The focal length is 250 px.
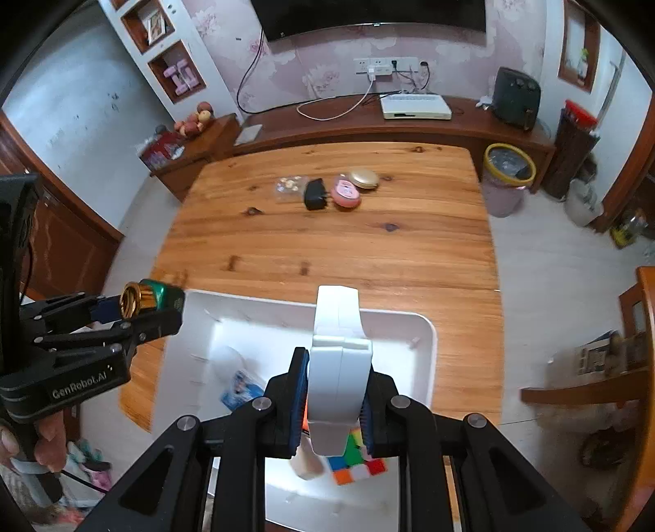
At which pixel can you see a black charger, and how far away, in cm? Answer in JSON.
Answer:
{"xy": [314, 194], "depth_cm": 39.5}

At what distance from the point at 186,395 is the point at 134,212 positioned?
241.2 centimetres

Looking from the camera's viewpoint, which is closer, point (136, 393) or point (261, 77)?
point (136, 393)

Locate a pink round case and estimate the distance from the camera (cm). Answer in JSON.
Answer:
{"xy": [346, 195], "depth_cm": 37.5}

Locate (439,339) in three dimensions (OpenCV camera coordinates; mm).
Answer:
(135, 62, 292)

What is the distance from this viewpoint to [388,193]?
39.7cm

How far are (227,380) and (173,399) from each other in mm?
86

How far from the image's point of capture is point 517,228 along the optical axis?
984 millimetres

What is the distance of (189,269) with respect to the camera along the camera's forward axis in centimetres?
42.2

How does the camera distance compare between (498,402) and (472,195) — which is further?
(472,195)

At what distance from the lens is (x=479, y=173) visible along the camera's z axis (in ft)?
3.46

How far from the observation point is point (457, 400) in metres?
0.26

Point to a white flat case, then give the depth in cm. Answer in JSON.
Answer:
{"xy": [338, 352], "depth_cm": 7.7}

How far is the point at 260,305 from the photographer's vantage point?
279 mm

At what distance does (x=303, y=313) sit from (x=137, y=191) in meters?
2.62

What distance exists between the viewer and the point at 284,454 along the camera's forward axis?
0.206 feet

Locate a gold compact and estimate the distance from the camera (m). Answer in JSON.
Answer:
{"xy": [365, 178], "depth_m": 0.392}

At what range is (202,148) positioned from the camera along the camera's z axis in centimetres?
99.8

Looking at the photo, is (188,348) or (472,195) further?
(472,195)

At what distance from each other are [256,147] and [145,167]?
5.732 feet

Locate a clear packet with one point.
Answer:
(290, 185)

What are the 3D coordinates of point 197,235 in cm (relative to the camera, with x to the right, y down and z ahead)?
(-27.4, -11.1, 45.5)
